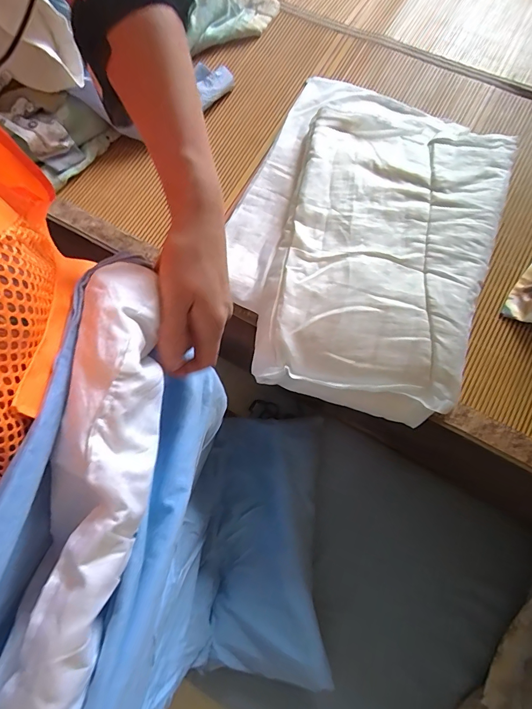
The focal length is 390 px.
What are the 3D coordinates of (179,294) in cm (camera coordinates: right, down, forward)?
(-6.0, -4.2, 27.3)

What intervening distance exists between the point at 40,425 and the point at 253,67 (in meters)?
1.02

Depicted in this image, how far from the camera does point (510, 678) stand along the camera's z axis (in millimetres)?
804

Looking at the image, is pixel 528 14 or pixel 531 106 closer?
pixel 531 106

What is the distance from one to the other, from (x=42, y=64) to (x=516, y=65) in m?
1.00

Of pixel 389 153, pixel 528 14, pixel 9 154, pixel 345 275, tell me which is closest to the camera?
pixel 9 154

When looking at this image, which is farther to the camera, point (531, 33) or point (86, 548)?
point (531, 33)

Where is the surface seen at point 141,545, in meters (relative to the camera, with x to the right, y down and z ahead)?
(-0.080, 0.123, 0.253)

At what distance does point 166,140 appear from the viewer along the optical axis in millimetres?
262

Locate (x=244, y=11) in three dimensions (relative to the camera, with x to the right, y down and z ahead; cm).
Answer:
(-5.0, -78.9, 89.8)

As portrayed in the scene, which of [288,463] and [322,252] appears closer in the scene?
[322,252]

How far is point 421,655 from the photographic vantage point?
0.88 metres

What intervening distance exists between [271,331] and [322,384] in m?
0.13

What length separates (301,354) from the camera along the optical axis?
679mm

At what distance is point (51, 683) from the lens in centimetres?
19.7

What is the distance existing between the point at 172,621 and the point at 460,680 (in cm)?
66.2

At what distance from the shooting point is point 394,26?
3.565ft

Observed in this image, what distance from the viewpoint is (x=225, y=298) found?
301 millimetres

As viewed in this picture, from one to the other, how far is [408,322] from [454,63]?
2.214ft

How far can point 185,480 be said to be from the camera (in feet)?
1.01

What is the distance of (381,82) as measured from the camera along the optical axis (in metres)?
0.99

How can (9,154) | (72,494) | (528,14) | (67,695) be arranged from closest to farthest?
(67,695) < (72,494) < (9,154) < (528,14)

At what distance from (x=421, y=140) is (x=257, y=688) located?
119.8 cm
